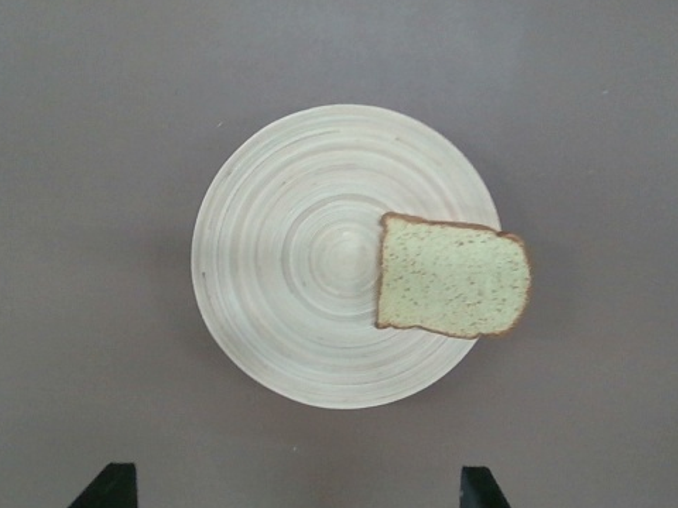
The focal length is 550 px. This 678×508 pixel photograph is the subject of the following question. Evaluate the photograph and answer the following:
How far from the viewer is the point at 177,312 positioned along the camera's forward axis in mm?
577

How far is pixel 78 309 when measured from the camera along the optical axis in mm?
576

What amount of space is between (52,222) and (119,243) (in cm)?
7.0

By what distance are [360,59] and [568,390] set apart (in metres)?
0.409

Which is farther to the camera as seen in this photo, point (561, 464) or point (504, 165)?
point (561, 464)

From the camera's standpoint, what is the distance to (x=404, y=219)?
1.720 feet

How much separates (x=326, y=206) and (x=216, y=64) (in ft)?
0.561

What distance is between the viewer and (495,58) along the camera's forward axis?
20.54 inches

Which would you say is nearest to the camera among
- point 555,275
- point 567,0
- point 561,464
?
point 567,0

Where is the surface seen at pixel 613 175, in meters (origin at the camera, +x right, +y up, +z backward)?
(0.272, 0.077, -0.543)

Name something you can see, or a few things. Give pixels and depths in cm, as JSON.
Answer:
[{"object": "plate", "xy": [290, 264], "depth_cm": 55.4}, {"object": "bread", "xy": [452, 280], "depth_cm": 51.9}]

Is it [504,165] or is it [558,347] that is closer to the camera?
[504,165]

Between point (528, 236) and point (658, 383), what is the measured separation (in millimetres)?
223

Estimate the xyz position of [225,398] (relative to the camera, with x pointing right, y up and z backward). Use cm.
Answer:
(-12.5, -16.0, -59.7)

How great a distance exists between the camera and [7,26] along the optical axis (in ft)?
1.695

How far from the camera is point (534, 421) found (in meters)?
0.599

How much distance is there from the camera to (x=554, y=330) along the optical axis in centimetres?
57.8

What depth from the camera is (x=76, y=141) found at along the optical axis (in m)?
0.539
